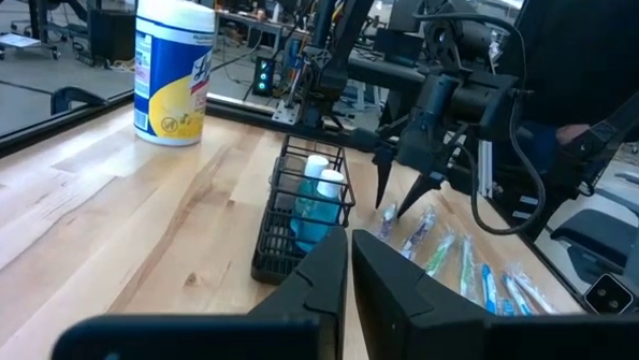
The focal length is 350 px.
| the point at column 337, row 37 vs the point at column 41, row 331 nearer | point at column 41, row 331 |
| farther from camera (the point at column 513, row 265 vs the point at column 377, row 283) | point at column 513, row 265 |
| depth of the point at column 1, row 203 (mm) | 395 |
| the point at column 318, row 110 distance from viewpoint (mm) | 788 |
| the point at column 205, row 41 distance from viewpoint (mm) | 563 |
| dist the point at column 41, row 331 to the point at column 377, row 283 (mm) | 341 |
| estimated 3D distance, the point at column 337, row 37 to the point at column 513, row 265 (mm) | 512 |
